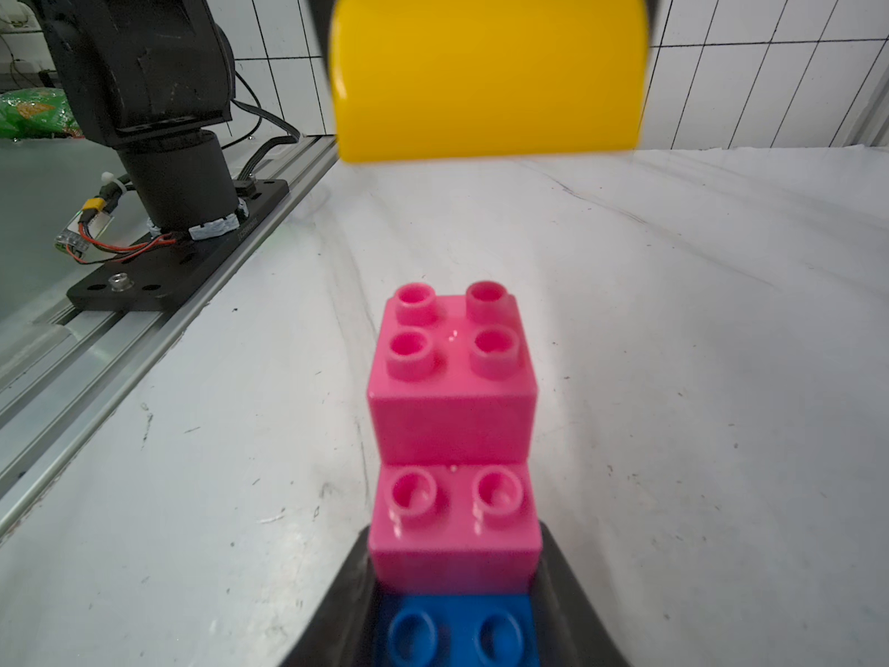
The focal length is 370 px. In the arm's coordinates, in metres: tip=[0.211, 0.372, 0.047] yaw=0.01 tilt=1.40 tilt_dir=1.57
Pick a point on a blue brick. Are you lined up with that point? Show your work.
Blue brick: pixel (435, 631)
Spot straight below the gripper: (454, 546)
Offset right in the picture ≈ -0.004 m
Offset up in the picture ≈ -0.021 m
Picture right, in the arm's axes = (cos(yaw), sin(yaw)) = (cos(0.01), sin(0.01)) = (1.000, 0.010)
Picture up, in the arm's axes = (-sin(yaw), cos(yaw)) = (-0.010, 1.000)
Move = offset right × picture right + offset up × picture up = -0.004 × (1.000, 0.010) + (-0.021) × (-0.010, 1.000) = (-0.004, -0.021) m
New position = tip + move = (0.211, 0.372) + (-0.004, -0.021) = (0.207, 0.351) m
Length of the move = √((-0.004)² + (-0.021)²) = 0.021 m
Lined up (within 0.02 m)? 0.021 ≥ 0.02, so no
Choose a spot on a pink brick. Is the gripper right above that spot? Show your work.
Pink brick: pixel (454, 540)
Spot straight below the gripper: (454, 546)
Offset right in the picture ≈ -0.002 m
Offset up in the picture ≈ -0.013 m
Picture right, in the arm's axes = (cos(yaw), sin(yaw)) = (cos(0.01), sin(0.01)) = (1.000, 0.010)
Picture up, in the arm's axes = (-sin(yaw), cos(yaw)) = (-0.010, 1.000)
Move = offset right × picture right + offset up × picture up = -0.002 × (1.000, 0.010) + (-0.013) × (-0.010, 1.000) = (-0.002, -0.013) m
New position = tip + move = (0.211, 0.372) + (-0.002, -0.013) = (0.209, 0.359) m
Length of the move = √((-0.002)² + (-0.013)²) = 0.013 m
Lined up (within 0.02 m)? 0.013 < 0.02, so yes
